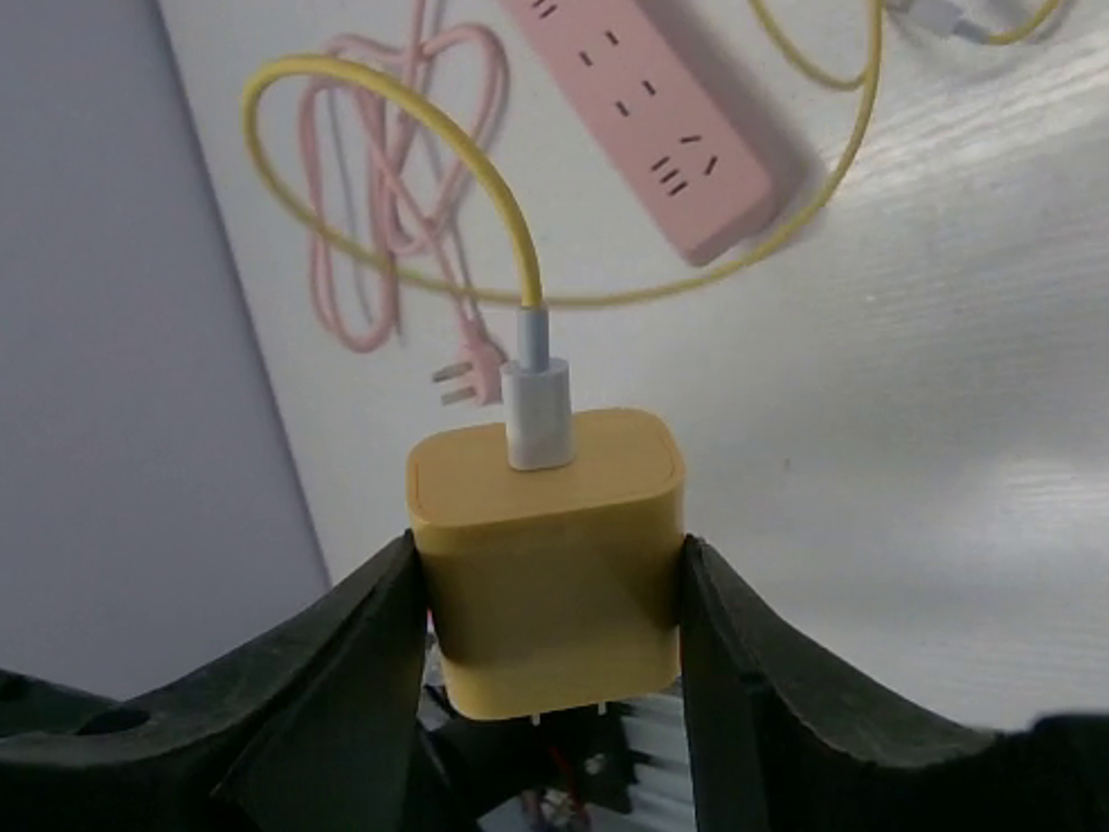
Is the yellow plug near [550, 565] farther from the camera than the pink power strip, or is it the other way around?
Answer:
the pink power strip
In this image, is the yellow plug near [550, 565] narrower than 2 centimeters?
Answer:
no
Give me the depth of the white plug near [534, 381].
Answer:
13.6 centimeters
